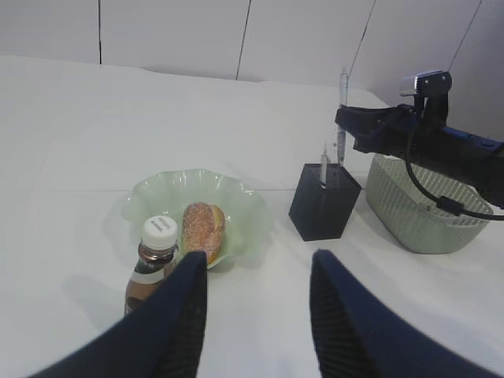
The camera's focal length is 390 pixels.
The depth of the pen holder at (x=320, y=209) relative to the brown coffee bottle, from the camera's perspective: farther.
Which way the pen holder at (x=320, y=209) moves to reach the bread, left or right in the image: left.
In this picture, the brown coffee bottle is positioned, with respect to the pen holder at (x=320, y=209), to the left.
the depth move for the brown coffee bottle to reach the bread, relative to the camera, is farther
